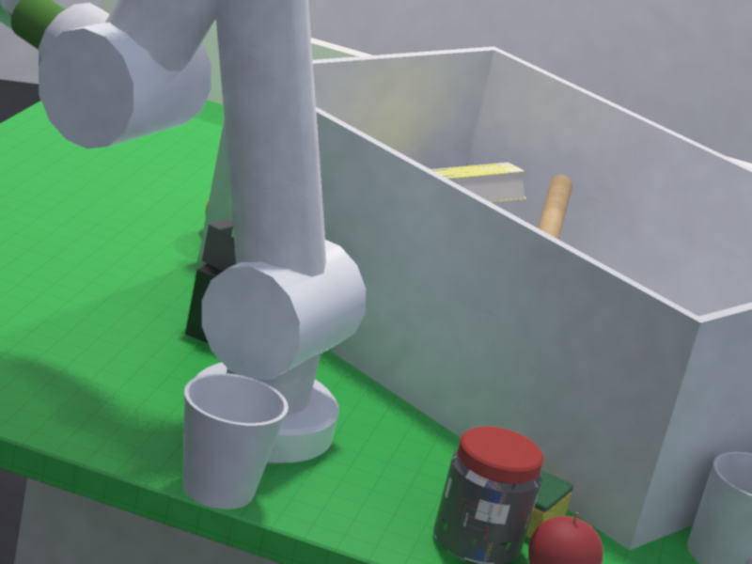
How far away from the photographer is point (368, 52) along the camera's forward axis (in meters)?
5.110

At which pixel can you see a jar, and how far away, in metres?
(489, 495), 1.434 metres

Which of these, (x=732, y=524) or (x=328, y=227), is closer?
(x=732, y=524)

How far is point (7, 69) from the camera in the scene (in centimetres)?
489.1

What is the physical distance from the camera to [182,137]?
2.239 m

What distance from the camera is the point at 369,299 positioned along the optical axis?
5.654 feet

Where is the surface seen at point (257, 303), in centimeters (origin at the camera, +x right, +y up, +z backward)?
(-9.9, -1.8, -149.8)

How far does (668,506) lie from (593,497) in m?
0.065

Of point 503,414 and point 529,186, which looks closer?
point 503,414

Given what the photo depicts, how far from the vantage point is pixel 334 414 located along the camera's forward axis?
1579mm

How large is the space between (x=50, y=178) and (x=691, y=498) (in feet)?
2.769

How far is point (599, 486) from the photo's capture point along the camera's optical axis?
155.4cm

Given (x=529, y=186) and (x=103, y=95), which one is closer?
(x=103, y=95)

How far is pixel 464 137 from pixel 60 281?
1.833ft

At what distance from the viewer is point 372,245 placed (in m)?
1.710

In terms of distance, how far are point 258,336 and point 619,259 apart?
0.619 m

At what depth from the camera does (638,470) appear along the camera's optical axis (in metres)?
1.521

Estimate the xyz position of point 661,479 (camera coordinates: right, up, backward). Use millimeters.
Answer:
(243, -168, -1525)
